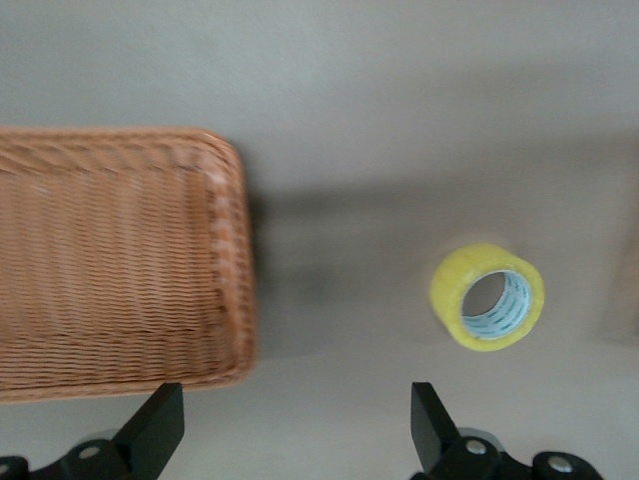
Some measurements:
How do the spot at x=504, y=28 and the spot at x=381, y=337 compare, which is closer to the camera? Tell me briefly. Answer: The spot at x=504, y=28 is nearer the lens.
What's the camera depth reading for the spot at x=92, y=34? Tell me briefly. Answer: Somewhere near 33.4 centimeters.
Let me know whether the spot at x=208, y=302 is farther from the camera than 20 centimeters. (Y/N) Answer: Y
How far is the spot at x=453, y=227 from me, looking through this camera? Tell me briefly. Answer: Looks like 42.9 centimeters.
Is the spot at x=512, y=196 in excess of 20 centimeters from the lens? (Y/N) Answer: Y
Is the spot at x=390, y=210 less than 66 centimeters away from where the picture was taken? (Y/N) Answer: Y
